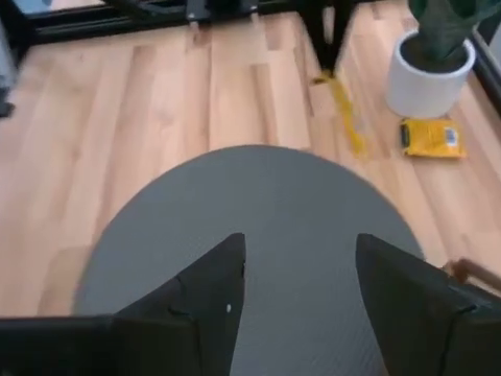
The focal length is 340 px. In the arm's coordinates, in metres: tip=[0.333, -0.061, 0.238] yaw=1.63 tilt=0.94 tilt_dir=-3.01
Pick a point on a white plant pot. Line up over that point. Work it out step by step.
White plant pot: at (431, 75)
Where the gripper would land: (308, 353)
Gap right in the picture ≈ 0.159 m
Gap up in the picture ≈ 0.280 m
Picture right, in the arm's axes = (cos(yaw), sin(yaw)) = (cos(1.63), sin(1.63)) = (-0.059, 0.998)
Picture up, in the arm's axes = (-sin(yaw), cos(yaw)) = (-0.998, -0.059)
Move = gap right · picture right + gap up · picture up = 0.159 · (-0.059, 0.998) + 0.280 · (-0.998, -0.059) = (-0.289, 0.142) m
Target = tip + move = (0.333, -0.061) + (-0.289, 0.142) = (0.044, 0.081) m
Distance to move = √((-0.289)² + 0.142²) = 0.322 m
Lined up before moving (within 0.02 m)? 0.322 ≥ 0.02, so no
